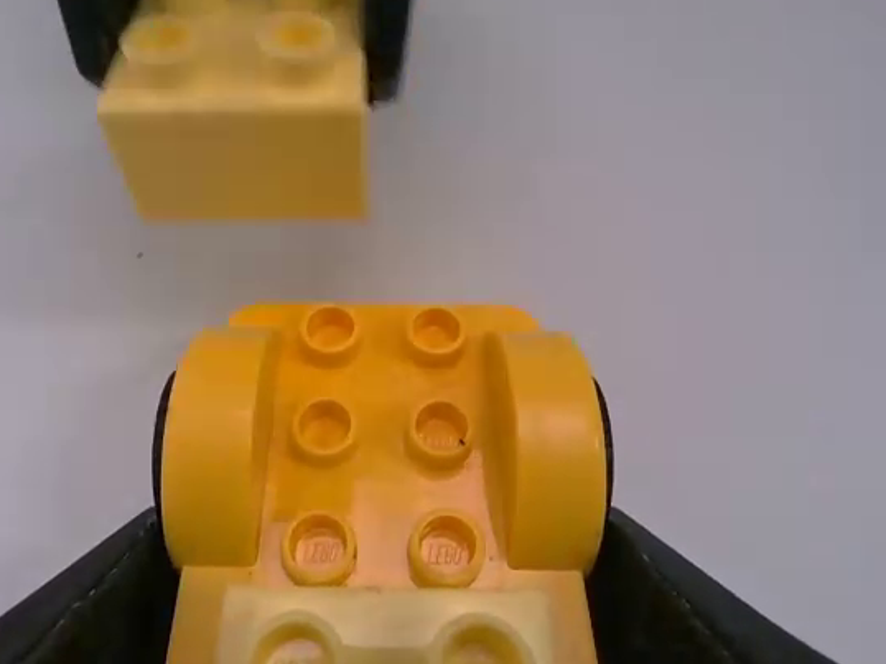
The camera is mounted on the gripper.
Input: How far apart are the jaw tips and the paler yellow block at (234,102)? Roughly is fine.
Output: 0.06 m
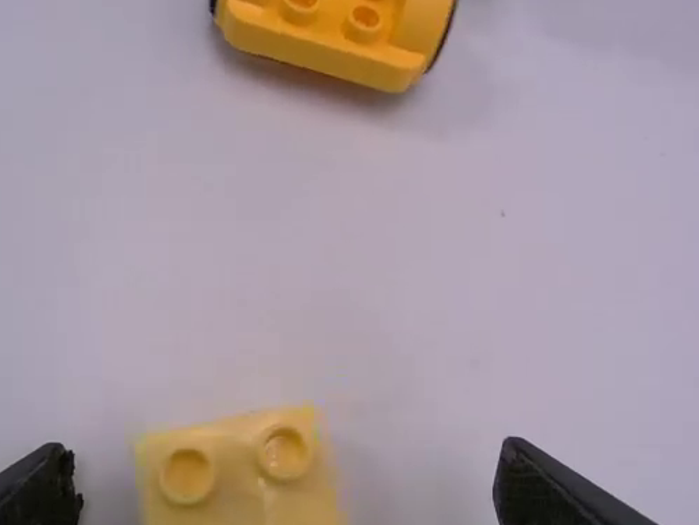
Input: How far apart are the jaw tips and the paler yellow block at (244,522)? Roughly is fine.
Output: 0.01 m
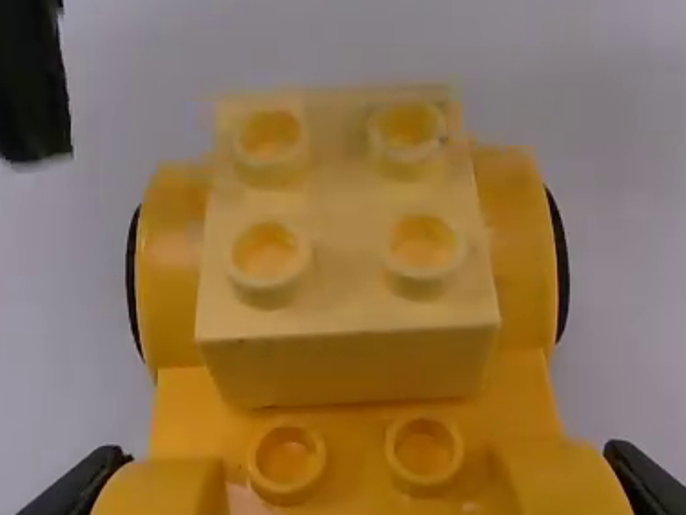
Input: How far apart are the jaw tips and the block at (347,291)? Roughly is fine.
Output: 0.03 m
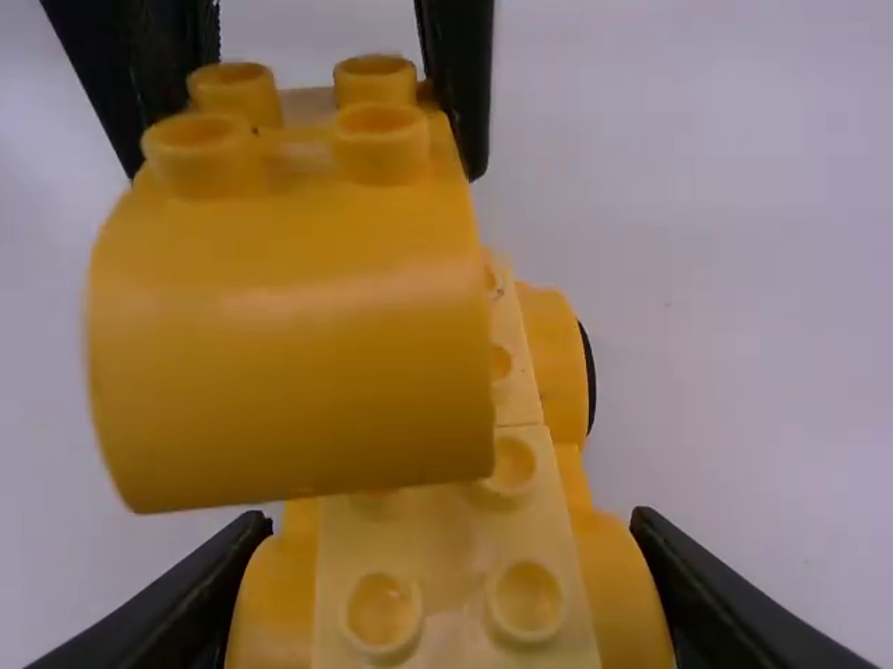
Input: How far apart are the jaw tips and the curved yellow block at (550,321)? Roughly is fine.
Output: 0.04 m
